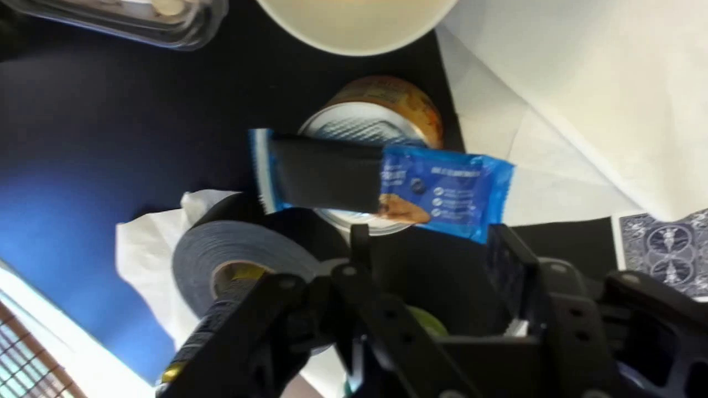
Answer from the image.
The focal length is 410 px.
### Give a pixel on the orange can, and its distance along the optical axis in millimetres.
(377, 122), 221 millimeters

